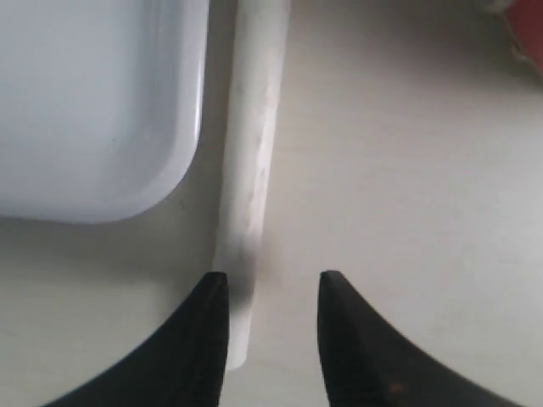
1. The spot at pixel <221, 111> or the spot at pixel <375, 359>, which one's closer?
The spot at pixel <375, 359>.
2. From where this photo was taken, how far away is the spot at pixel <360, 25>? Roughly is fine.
Roughly 12 centimetres.
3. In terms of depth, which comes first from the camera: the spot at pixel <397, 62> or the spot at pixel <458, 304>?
The spot at pixel <397, 62>.
